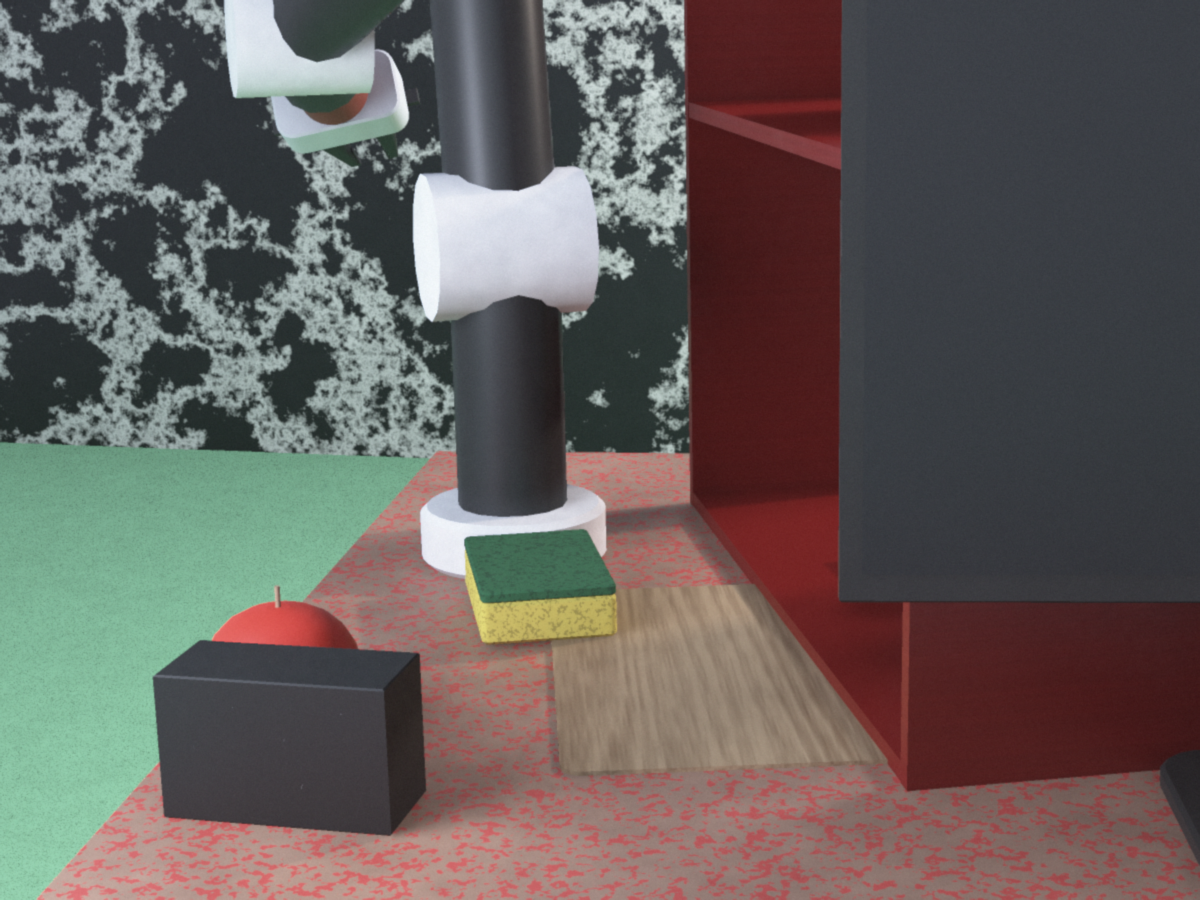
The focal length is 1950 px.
Prompt: What depth would a depth sensor at the camera report for the sponge at x=539, y=587?
Response: About 41.5 in

Prompt: Measure longest side of the box at x=291, y=736.
Response: About 4.5 in

Prompt: dist the sponge at x=539, y=587 to the box at x=291, y=736?
Response: About 10.0 in

Prompt: How broad is the box at x=291, y=736?
Response: About 3.1 in

Prompt: Please tell me the depth of the box at x=291, y=736 as seen from the camera.
Response: About 32.5 in

